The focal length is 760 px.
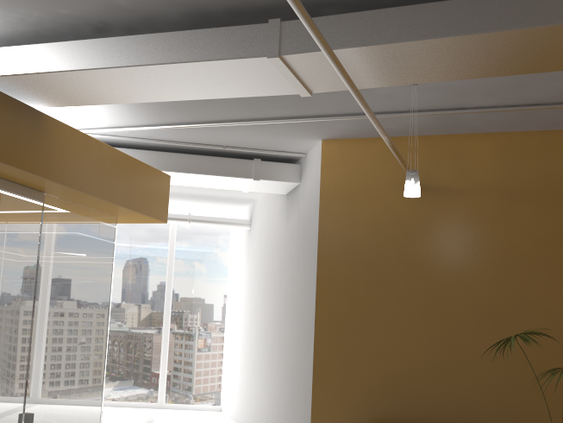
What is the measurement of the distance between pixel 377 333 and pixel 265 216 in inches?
188

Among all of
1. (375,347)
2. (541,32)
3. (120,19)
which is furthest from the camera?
(375,347)

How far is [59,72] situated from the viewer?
22.8ft

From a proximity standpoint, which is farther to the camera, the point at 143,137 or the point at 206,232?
the point at 206,232

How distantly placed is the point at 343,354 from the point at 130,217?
11.3 feet

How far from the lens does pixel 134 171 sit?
999cm

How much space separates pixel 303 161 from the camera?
38.5 ft

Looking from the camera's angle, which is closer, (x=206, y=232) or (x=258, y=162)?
(x=258, y=162)

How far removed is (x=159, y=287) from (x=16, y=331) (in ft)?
31.2

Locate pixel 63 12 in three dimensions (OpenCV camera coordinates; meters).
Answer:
(-1.95, -1.78, 6.76)

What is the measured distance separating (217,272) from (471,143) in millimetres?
9358

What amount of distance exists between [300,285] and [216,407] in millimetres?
7555

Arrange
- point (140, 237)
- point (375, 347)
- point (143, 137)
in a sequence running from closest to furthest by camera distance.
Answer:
point (375, 347), point (143, 137), point (140, 237)

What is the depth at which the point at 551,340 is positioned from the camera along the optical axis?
939cm

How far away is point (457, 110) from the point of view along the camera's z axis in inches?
358

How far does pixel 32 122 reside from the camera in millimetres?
7884

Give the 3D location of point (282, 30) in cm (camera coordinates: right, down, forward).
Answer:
(0, -148, 632)

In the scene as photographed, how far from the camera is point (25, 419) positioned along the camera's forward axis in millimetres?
8507

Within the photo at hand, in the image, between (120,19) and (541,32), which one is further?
(120,19)

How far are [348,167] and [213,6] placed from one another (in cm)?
441

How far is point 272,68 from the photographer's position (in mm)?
6594

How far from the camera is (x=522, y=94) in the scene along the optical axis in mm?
8533

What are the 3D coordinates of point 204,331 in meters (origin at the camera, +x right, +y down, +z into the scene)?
(-1.81, 2.84, 17.95)
